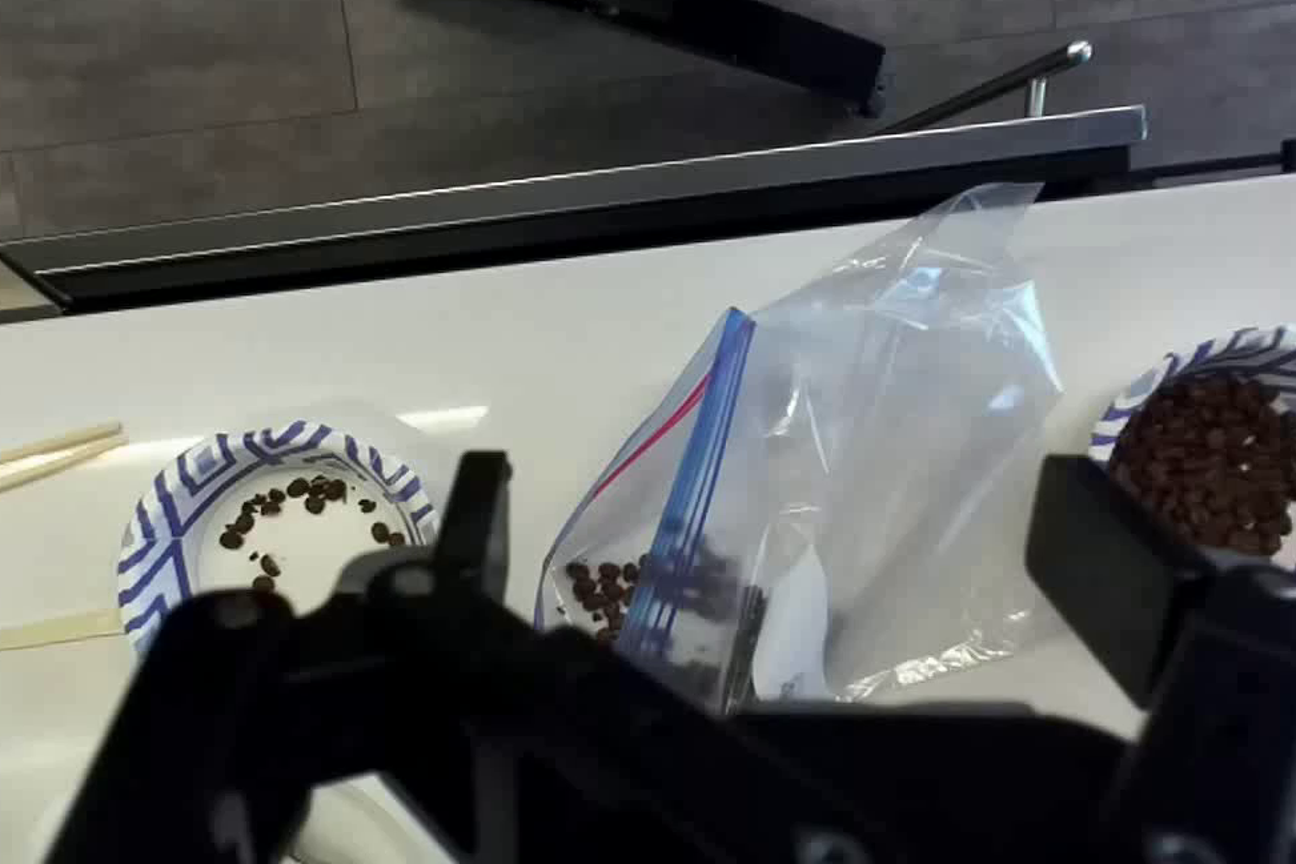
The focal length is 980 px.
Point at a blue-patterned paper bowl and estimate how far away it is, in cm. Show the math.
Location: (177, 562)
Opposite edges: (119, 560), (418, 478)
Size in pixels = sqrt((418 - 119)^2 + (560 - 478)^2) = 310 px
Actual size ≈ 13.4 cm
Distance = focal length * actual size / size in pixels = 980 * 13.4 / 310 = 42.4 cm
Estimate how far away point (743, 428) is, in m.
0.409
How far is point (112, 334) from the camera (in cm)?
44.9
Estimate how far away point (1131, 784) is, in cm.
7.5
